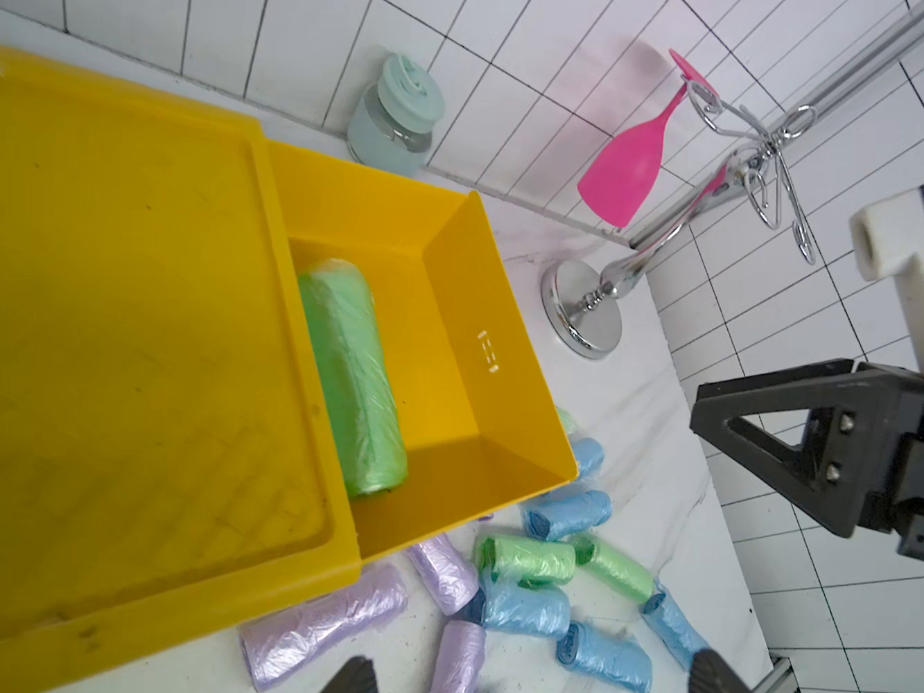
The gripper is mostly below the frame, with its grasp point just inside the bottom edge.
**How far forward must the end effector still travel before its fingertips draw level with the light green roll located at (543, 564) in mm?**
About 289mm

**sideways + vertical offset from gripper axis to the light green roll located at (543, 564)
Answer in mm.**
Right by 22mm, then down by 257mm

